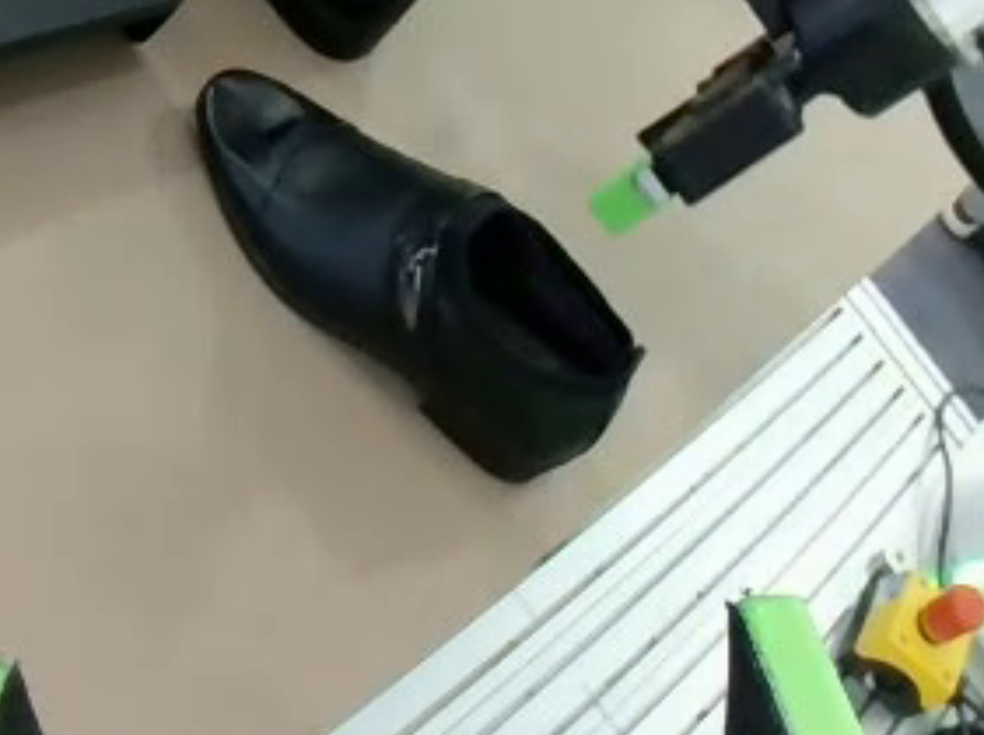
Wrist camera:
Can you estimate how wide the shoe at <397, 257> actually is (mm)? That'd be about 102 millimeters.
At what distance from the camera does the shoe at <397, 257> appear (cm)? 61.4 centimeters, roughly.
